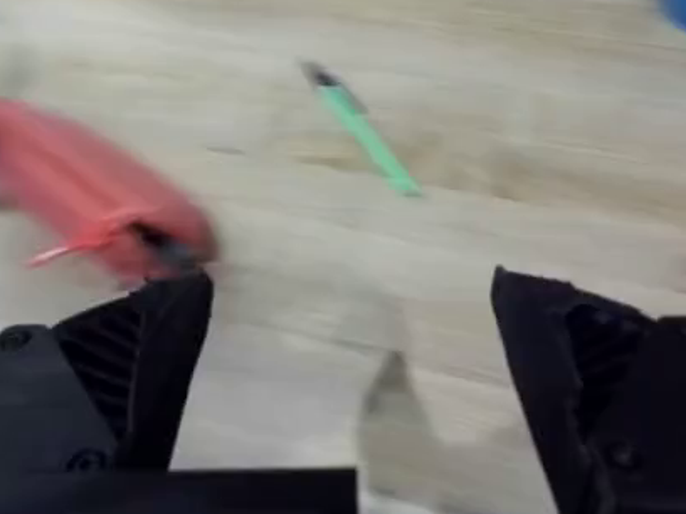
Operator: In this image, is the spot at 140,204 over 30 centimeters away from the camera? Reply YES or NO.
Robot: YES.
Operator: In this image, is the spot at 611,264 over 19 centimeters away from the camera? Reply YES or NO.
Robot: YES.
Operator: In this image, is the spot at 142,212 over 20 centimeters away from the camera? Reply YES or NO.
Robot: YES.
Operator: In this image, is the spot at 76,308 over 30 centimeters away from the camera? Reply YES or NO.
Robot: YES.
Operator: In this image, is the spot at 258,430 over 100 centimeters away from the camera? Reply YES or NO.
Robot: NO.
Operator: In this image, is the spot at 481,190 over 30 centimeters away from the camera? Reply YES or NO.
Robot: YES.
